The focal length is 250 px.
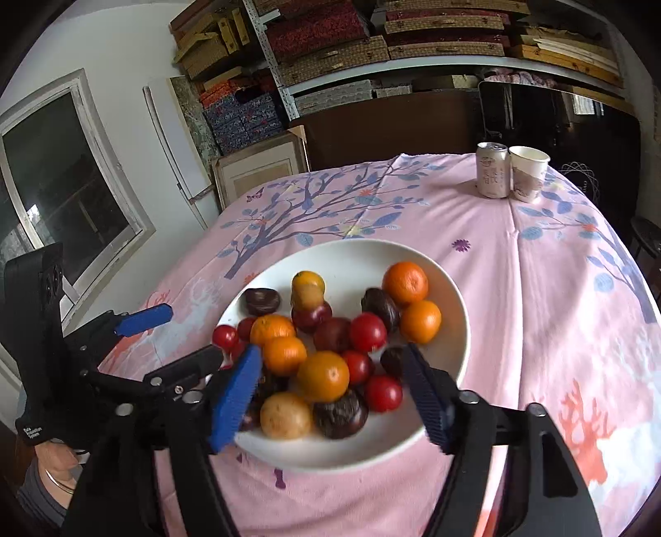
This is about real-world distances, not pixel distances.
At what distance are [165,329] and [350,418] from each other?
34.4 cm

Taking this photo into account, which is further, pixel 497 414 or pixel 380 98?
pixel 380 98

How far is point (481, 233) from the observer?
1.004 feet

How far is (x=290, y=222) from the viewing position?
0.48 m

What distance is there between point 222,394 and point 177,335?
1.068 feet

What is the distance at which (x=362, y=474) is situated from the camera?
0.499 ft

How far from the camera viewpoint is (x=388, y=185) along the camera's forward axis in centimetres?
48.4

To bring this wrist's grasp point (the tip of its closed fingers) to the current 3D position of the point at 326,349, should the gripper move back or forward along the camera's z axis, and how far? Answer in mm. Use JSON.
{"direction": "forward", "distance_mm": 79}

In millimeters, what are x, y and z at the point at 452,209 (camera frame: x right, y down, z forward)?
(193, -117, 367)

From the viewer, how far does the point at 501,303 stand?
0.22 metres

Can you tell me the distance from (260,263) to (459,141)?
102.2 cm

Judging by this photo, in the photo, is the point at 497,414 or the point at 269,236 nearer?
the point at 497,414

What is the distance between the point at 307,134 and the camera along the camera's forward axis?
3.741ft

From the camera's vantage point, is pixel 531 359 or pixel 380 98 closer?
pixel 531 359

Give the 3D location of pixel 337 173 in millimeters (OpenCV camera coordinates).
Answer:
(12, -272, 599)

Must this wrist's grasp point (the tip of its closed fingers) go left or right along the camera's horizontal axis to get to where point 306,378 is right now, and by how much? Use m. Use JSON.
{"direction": "left", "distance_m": 0.019}

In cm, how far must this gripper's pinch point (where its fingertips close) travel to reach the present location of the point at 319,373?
4.3

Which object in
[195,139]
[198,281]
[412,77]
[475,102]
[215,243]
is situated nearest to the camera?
[198,281]

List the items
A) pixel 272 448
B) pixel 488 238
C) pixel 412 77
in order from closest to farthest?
pixel 272 448, pixel 488 238, pixel 412 77

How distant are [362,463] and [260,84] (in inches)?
69.74

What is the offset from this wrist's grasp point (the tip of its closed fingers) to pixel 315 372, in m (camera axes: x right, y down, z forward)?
(-0.013, 0.024, 0.035)

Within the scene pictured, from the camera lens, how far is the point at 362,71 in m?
0.86

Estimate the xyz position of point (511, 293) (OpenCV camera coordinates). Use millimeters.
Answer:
(191, 13, 223)

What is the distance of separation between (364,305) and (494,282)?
155 mm

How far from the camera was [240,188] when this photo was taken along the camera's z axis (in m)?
1.37

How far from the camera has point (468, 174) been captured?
1.439ft

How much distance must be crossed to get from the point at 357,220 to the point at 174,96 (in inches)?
60.82
